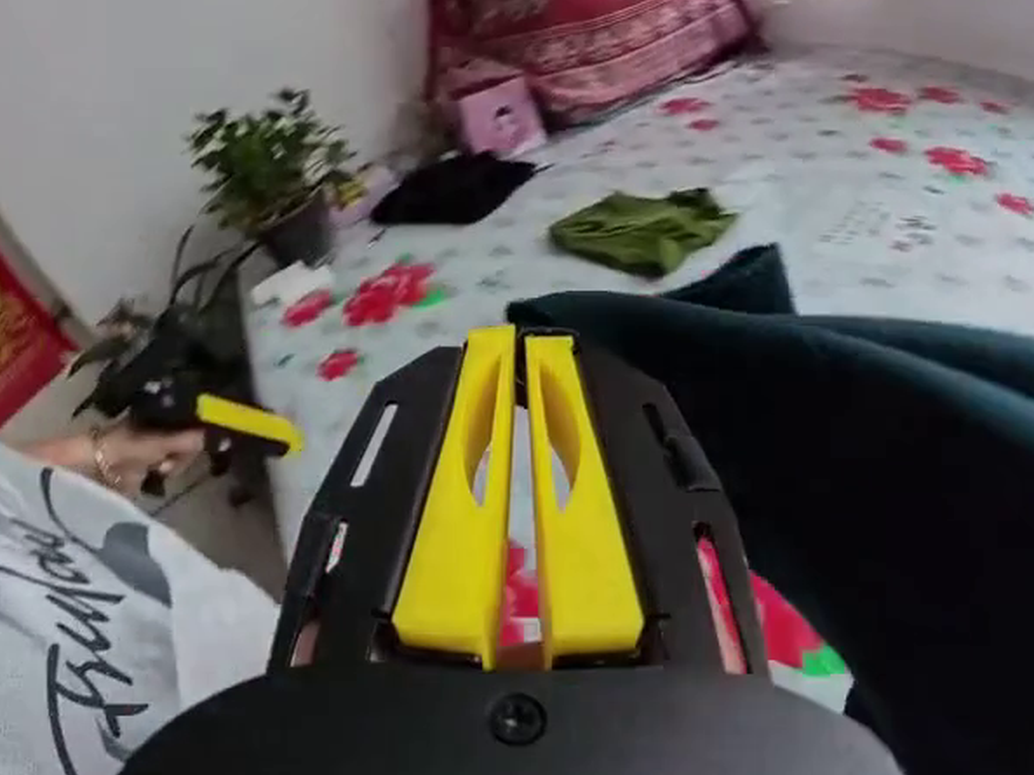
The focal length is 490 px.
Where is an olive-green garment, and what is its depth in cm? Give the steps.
Location: (632, 235)
Edge pixels: (552, 239), (723, 231)
Size in pixels = √((723 − 552)² + (239 − 231)²) = 171 px
Real size ≈ 28.9 cm
Distance = focal length × real size ÷ size in pixels = 490 × 28.9 ÷ 171 = 82.8 cm
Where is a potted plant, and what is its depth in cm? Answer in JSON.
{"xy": [272, 171], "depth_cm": 100.8}
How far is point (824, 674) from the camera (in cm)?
27.3
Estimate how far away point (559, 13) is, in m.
1.14
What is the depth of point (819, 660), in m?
0.28
